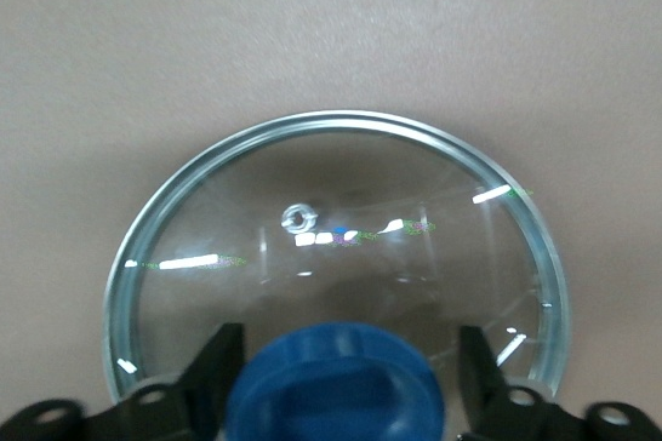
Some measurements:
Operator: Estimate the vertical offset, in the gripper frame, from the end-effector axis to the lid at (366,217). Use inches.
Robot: Up 1.6in.
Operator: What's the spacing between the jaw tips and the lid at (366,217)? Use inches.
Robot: Approximately 1.7in.
